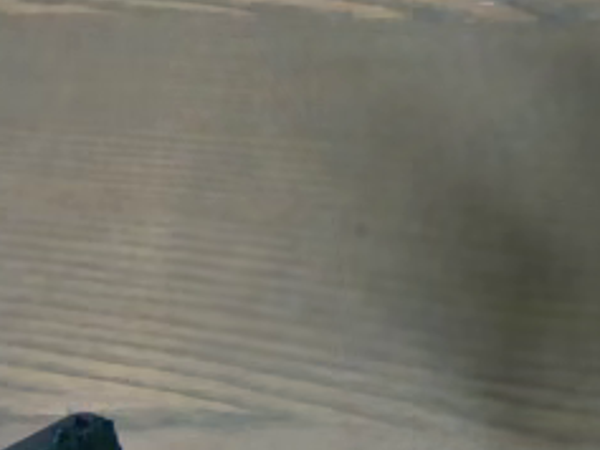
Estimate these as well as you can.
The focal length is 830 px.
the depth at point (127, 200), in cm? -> 38.7 cm.
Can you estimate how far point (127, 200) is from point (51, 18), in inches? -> 4.6 in.
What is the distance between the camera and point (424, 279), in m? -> 0.329 m.
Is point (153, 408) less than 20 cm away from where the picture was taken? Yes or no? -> No.
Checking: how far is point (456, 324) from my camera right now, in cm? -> 31.8 cm.
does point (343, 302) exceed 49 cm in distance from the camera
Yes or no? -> No.
